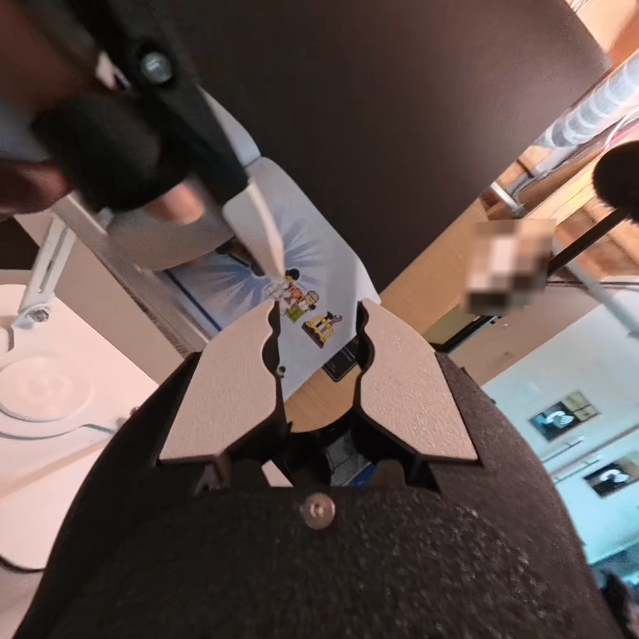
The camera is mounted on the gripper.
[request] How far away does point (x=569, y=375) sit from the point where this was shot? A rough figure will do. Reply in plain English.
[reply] Point (x=569, y=375) sits 393 centimetres from the camera.
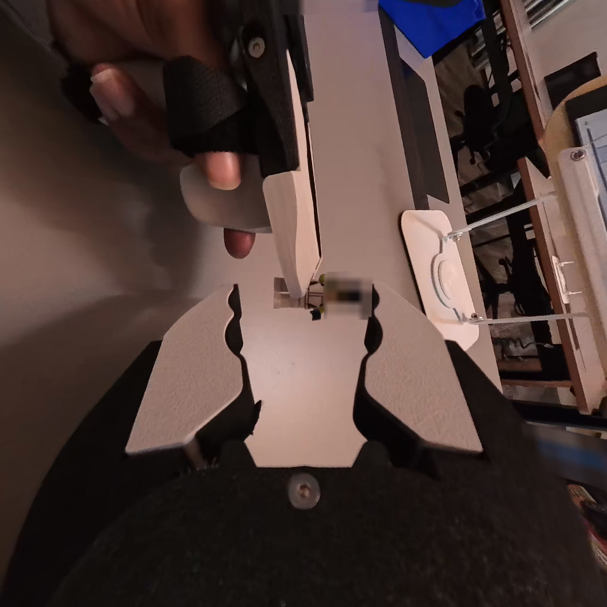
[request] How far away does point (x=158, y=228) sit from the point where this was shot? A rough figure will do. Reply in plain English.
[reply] Point (x=158, y=228) sits 18 centimetres from the camera.
